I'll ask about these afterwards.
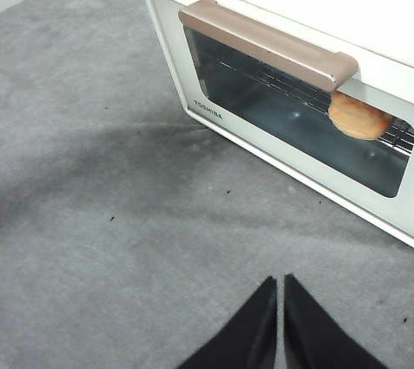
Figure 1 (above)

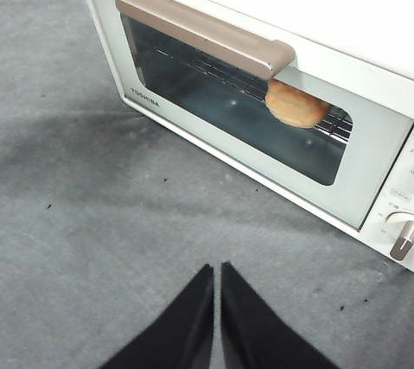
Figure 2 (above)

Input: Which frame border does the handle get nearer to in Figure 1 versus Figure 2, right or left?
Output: right
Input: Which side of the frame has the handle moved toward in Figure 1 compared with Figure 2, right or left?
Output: right
